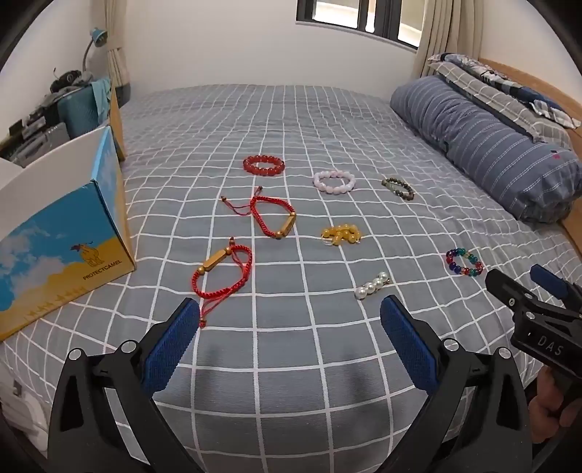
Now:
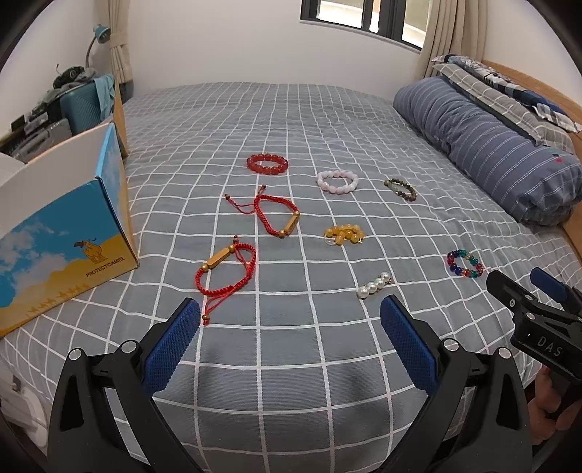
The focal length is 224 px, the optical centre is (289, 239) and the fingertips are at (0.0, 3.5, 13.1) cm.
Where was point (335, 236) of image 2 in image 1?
[332, 237]
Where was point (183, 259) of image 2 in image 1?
[180, 261]
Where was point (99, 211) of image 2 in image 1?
[95, 214]
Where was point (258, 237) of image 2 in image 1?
[254, 239]
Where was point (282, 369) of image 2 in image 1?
[279, 371]
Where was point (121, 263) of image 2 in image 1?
[118, 266]
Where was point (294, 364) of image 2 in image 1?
[292, 366]
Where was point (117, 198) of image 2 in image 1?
[114, 201]
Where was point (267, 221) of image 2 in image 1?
[264, 223]
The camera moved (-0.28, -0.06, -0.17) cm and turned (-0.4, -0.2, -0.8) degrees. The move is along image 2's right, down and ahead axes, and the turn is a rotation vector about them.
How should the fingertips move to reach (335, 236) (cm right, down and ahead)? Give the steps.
Match in image 1: (332, 237)
Lens distortion: small
Without the rotation = (332, 237) rotated by (0.4, 0.2, 0.8) degrees = (333, 236)
Parallax in x = 333 - 335 = -2 px, too small to triangulate
Depth: about 26.8 cm
Right of the camera = (x - centre x) * depth / focal length = (335 - 289) * 26.8 / 224 = 5.5 cm
Down from the camera = (y - centre y) * depth / focal length = (236 - 239) * 26.8 / 224 = -0.4 cm
Offset = (right, down, depth) - fingertips = (5.5, -0.4, 26.8) - (0.0, 3.5, 13.1) = (5.5, -3.9, 13.7) cm
Would the fingertips close on that exact spot? no
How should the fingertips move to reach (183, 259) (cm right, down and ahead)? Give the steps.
Match in image 1: (180, 261)
Lens distortion: small
Without the rotation = (180, 261) rotated by (0.4, 0.2, 0.8) degrees = (181, 258)
Parallax in x = 181 - 183 = -2 px, too small to triangulate
Depth: about 22.3 cm
Right of the camera: about -11.5 cm
Down from the camera: about 2.2 cm
Offset = (right, down, depth) - fingertips = (-11.5, 2.2, 22.3) - (0.0, 3.5, 13.1) = (-11.5, -1.3, 9.2) cm
Would the fingertips close on that exact spot? no
